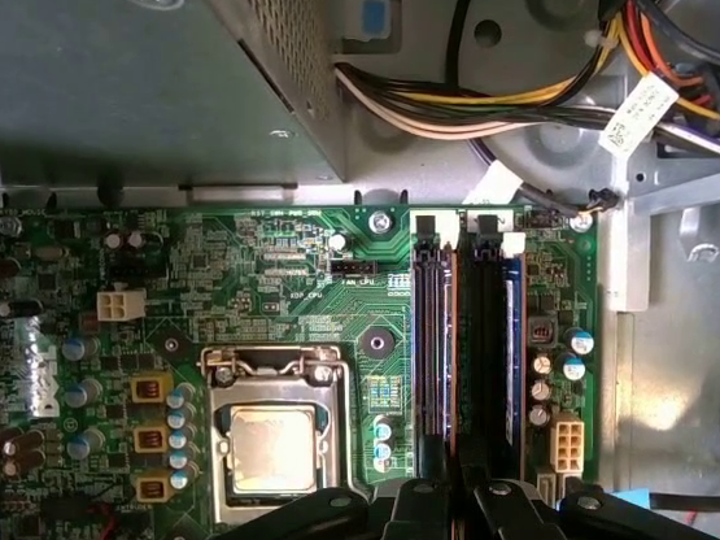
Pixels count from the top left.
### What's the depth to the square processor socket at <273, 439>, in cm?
~18.4 cm

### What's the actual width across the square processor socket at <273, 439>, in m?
~0.030 m

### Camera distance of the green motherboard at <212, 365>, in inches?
~7.2 in

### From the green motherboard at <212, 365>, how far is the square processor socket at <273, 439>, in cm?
~3.4 cm

